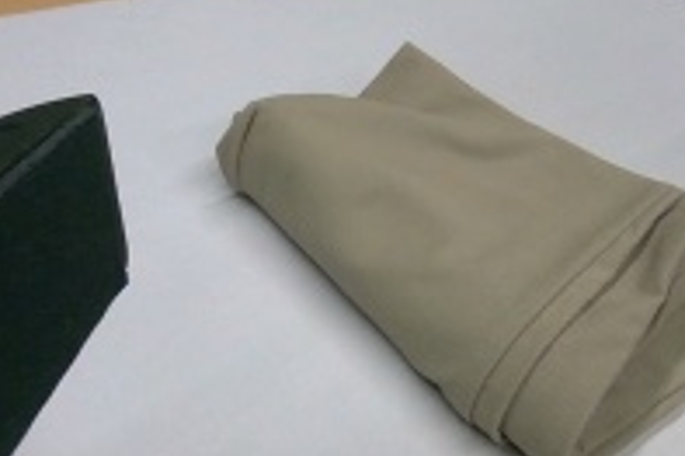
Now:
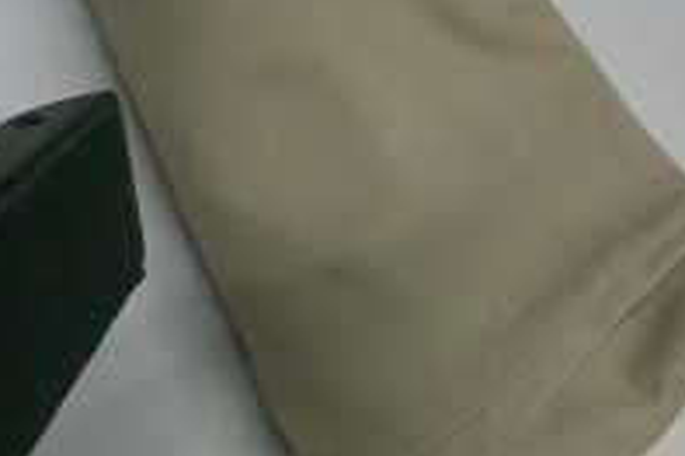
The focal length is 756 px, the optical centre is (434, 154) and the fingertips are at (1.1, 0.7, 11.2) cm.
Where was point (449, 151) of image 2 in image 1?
[481, 209]
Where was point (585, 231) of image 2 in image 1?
[584, 224]
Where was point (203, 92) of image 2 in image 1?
[332, 221]
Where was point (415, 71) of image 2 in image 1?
[448, 178]
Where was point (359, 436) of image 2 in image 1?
[468, 352]
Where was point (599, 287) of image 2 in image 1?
[599, 246]
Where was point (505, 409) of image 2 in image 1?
[551, 313]
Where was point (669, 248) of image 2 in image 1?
[645, 215]
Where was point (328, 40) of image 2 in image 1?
[391, 175]
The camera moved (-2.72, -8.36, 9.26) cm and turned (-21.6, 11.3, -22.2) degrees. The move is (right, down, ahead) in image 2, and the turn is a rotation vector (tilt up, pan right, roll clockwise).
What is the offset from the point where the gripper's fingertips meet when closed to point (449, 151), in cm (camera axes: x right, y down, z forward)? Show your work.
Match in image 1: (481, 209)
Lens distortion: small
Without the rotation = (481, 209) rotated by (21.6, -11.3, 22.2) degrees = (364, -93)
Parallax in y = -93 − 151 = -244 px
Pixels from centre = -93 − 154 = -247 px
Depth = (focal length × move down − pixels from centre × move ahead) ÷ parallax = (756 × (-8.36) − (-247) × 9.26) ÷ (-244) = (-6320.16 − (-2287.22)) ÷ (-244) = -4032.94 ÷ (-244) = 16.5 cm
Right of the camera = (x − centre x) × depth ÷ focal length = (449 − 434) × 16.5 ÷ 756 = 0.3 cm
Down from the camera = (y − centre y) × depth ÷ focal length = (151 − 154) × 16.5 ÷ 756 = -0.1 cm
Offset = (right, down, depth) − fingertips = (0.3, -0.1, 16.5) − (1.1, 0.7, 11.2) = (-0.8, -0.8, 5.3) cm
Between the fingers? no
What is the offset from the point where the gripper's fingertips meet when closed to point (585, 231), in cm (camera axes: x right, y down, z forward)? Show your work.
Match in image 1: (584, 224)
Lens distortion: small
Without the rotation = (584, 224) rotated by (21.6, -11.3, 22.2) degrees = (455, -35)
Parallax in y = -35 − 231 = -266 px
Pixels from centre = -35 − 154 = -189 px
Depth = (focal length × move down − pixels from centre × move ahead) ÷ parallax = (756 × (-8.36) − (-189) × 9.26) ÷ (-266) = (-6320.16 − (-1750.14)) ÷ (-266) = -4570.02 ÷ (-266) = 17.2 cm
Right of the camera = (x − centre x) × depth ÷ focal length = (585 − 434) × 17.2 ÷ 756 = 3.4 cm
Down from the camera = (y − centre y) × depth ÷ focal length = (231 − 154) × 17.2 ÷ 756 = 1.8 cm
Offset = (right, down, depth) − fingertips = (3.4, 1.8, 17.2) − (1.1, 0.7, 11.2) = (2.3, 1.1, 6.0) cm
Between the fingers? no
